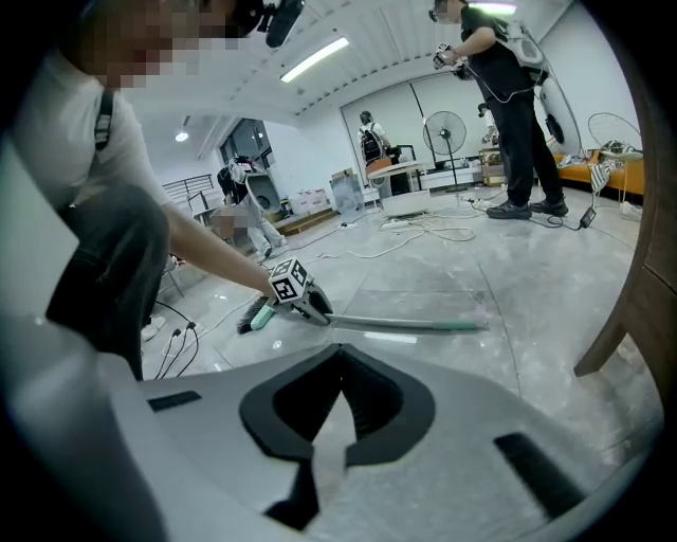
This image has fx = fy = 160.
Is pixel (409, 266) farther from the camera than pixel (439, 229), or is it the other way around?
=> pixel (439, 229)
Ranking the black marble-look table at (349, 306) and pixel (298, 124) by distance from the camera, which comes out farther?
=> I'd need a view that shows the black marble-look table, and this one doesn't.
